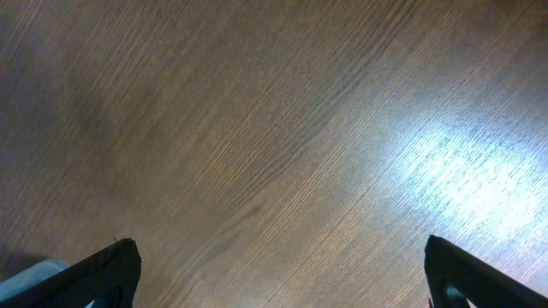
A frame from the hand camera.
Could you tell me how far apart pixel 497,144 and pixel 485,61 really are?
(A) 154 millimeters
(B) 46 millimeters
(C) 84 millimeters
C
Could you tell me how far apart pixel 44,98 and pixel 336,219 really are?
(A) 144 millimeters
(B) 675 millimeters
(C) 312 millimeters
C
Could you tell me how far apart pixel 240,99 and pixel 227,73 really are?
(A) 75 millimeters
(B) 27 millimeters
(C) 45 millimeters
B
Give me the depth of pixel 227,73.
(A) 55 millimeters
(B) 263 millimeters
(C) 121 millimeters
B
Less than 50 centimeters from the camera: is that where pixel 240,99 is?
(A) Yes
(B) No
A
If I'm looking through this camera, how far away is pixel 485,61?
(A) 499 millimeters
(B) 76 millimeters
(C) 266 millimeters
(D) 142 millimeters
C
